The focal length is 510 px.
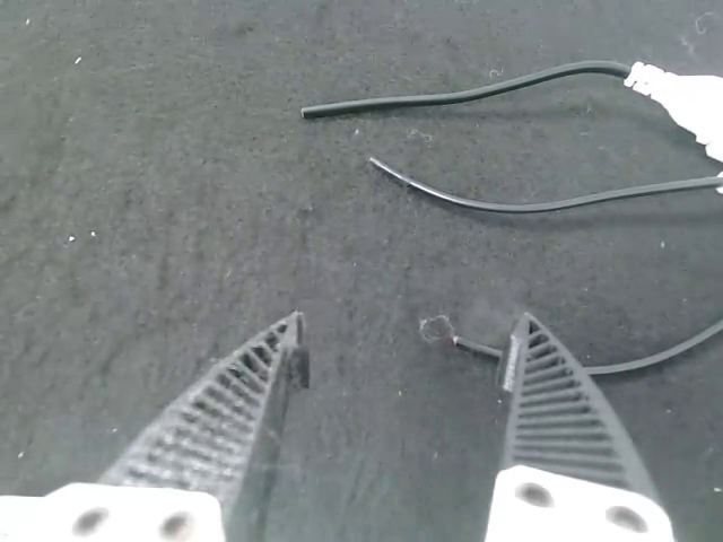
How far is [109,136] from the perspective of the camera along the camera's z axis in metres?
0.215

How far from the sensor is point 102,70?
0.227 metres

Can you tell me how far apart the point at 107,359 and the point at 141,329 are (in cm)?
1.5

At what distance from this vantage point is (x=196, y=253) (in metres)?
0.194

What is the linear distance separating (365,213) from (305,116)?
0.051m

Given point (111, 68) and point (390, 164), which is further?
point (111, 68)

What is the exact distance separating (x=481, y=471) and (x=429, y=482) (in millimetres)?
17

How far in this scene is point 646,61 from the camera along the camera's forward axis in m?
0.210

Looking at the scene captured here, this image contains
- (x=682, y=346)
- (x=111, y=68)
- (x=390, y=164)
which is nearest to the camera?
(x=682, y=346)

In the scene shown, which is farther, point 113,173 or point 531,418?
point 113,173

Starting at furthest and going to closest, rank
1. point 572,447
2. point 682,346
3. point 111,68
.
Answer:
point 111,68 → point 682,346 → point 572,447

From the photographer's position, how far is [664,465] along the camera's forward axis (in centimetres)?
15.8

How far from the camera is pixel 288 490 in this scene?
0.163 m

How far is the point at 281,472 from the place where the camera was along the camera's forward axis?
0.165 metres

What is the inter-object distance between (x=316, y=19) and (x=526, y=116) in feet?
0.336

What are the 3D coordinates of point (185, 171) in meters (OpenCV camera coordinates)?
(-0.068, -0.037, 0.207)

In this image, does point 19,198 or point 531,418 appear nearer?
point 531,418

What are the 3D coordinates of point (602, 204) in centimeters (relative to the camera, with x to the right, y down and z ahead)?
(9.1, -2.2, 19.0)

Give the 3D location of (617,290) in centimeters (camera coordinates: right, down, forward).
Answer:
(9.1, 0.9, 17.8)

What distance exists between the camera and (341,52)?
8.77 inches

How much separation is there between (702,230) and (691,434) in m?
0.072

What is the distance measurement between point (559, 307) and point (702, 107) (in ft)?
0.296

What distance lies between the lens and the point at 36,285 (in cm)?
19.3
